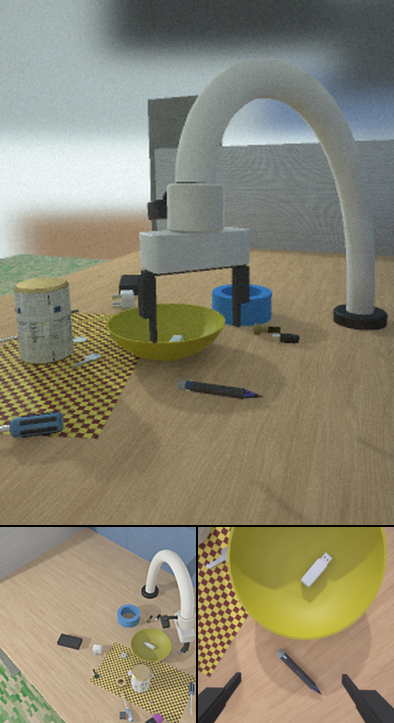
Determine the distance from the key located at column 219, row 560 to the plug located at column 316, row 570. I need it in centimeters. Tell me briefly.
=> Roughly 13.7 centimeters in a straight line.
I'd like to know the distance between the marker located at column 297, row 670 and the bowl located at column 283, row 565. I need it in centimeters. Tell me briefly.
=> approx 15.7 centimeters
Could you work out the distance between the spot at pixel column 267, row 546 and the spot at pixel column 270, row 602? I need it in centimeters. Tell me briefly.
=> Roughly 7.3 centimeters in a straight line.
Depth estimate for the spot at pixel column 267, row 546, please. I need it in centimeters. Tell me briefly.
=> Approximately 17.3 centimeters.
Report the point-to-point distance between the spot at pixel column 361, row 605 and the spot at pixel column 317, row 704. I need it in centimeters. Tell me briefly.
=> approx 17.9 centimeters
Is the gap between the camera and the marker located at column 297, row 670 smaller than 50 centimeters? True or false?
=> true
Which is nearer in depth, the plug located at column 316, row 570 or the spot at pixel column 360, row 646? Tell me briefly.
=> Going with the plug located at column 316, row 570.
